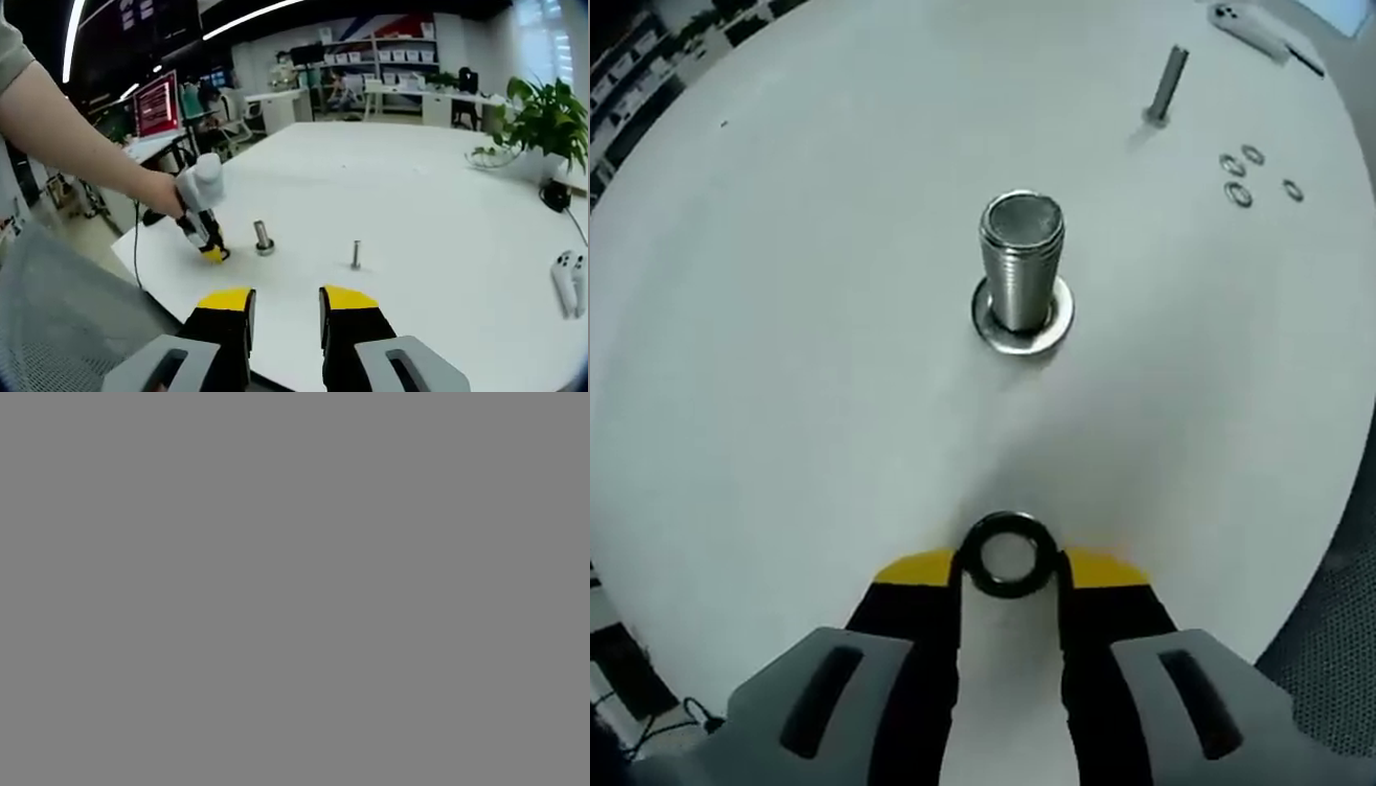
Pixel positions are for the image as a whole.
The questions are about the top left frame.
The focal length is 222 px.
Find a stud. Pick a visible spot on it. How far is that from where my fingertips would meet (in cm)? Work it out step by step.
Where the fingertips would meet: at (297, 281), depth ≈ 12.8 cm
Stud: at (262, 235), depth ≈ 39.2 cm
Forward = object depth − fingertip depth = 39.2 − 12.8 = 26.4 cm
Right of the fingertips ≈ -3.9 cm
Down from the fingertips ≈ 2.5 cm
Straight-line distance = √(forward² + right² + down²) = √(26.4² + (-3.9)² + 2.5²) = 26.8 cm
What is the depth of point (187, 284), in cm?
36.0
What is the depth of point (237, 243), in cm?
44.9
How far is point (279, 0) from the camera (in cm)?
320.2
